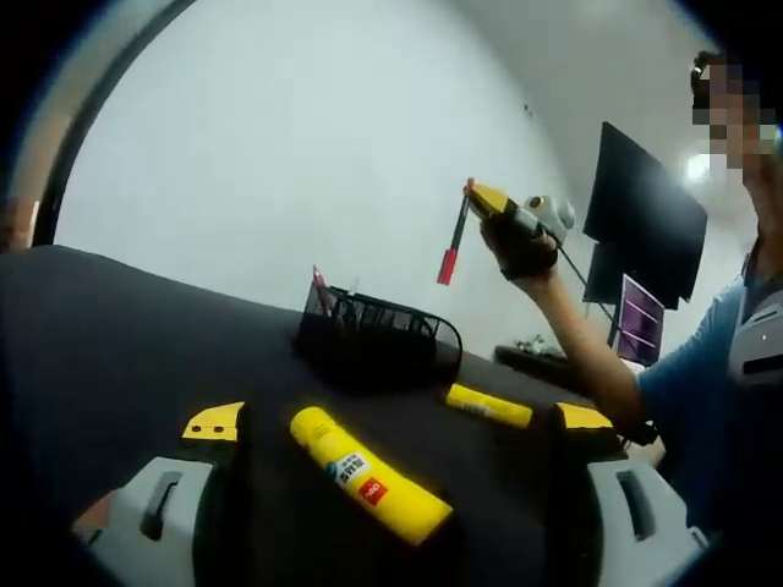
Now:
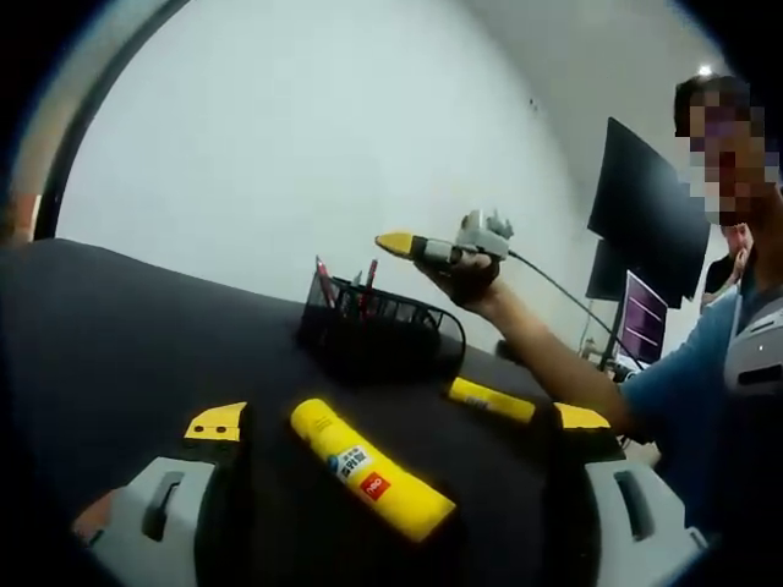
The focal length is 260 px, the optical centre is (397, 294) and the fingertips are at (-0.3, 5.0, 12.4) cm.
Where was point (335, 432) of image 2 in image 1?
[334, 439]
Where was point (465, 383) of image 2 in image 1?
[462, 389]
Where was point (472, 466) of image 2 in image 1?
[469, 471]
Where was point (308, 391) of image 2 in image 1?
[307, 397]
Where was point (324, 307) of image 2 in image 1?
[321, 316]
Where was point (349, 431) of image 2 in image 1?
[347, 437]
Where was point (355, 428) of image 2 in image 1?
[353, 435]
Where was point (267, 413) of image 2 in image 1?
[265, 414]
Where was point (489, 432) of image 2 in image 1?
[487, 436]
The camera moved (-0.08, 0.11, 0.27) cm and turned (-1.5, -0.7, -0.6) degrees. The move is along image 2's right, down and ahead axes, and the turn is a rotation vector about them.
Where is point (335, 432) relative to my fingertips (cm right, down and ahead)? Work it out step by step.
Same point in image 1: (334, 439)
Lens distortion: too large to triangulate
Depth by eye ≈ 13.0 cm
Right of the camera ≈ -3.5 cm
Down from the camera ≈ 7.8 cm
From the fingertips = (right, down, depth) - fingertips = (-3.5, 7.8, 13.0) - (-0.3, 5.0, 12.4) = (-3.2, 2.8, 0.6) cm
Between the fingers? no
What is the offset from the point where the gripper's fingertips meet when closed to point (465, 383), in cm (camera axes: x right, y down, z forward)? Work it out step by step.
Same point in image 1: (462, 389)
Lens distortion: small
With the camera's turn undone = (462, 389) rotated by (1.5, 0.7, 0.6) degrees = (464, 382)
Disparity in x = 464 - 465 = -1 px, too small to triangulate
Depth by eye ≈ 30.4 cm
Right of the camera ≈ 8.5 cm
Down from the camera ≈ 11.1 cm
From the fingertips = (right, down, depth) - fingertips = (8.5, 11.1, 30.4) - (-0.3, 5.0, 12.4) = (8.8, 6.1, 18.0) cm
Between the fingers? no
